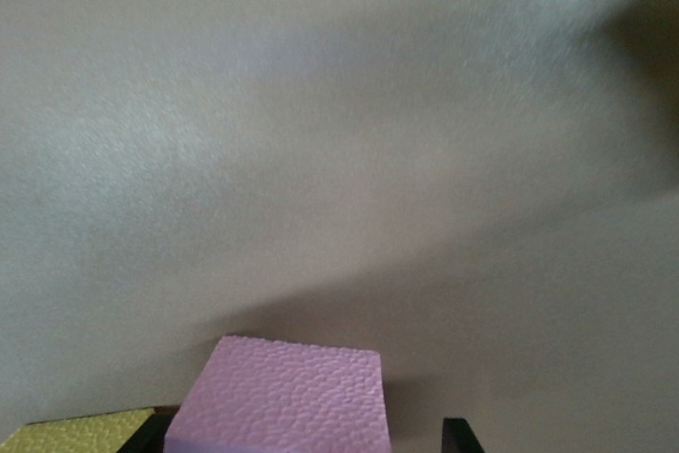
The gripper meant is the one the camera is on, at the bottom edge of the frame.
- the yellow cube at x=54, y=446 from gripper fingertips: 3.9 inches
